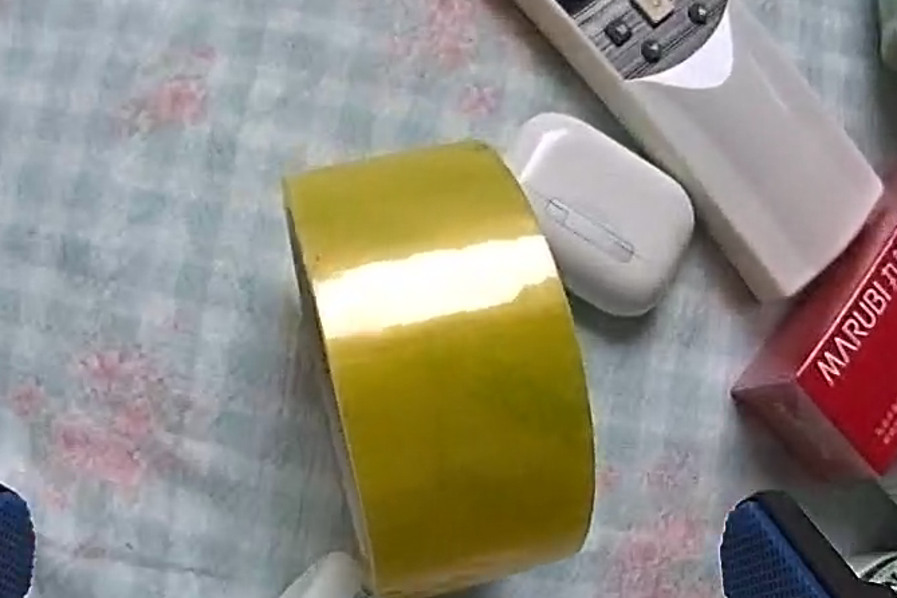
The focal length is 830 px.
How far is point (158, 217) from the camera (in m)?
0.224
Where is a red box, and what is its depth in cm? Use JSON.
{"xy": [884, 311], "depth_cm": 19.5}
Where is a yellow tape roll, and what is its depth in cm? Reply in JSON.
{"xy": [440, 365], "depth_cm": 13.5}
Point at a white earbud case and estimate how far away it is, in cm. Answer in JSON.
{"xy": [602, 215], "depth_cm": 21.6}
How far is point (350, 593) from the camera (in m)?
0.176
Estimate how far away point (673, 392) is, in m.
0.226
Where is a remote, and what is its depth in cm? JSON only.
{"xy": [664, 61], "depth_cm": 22.6}
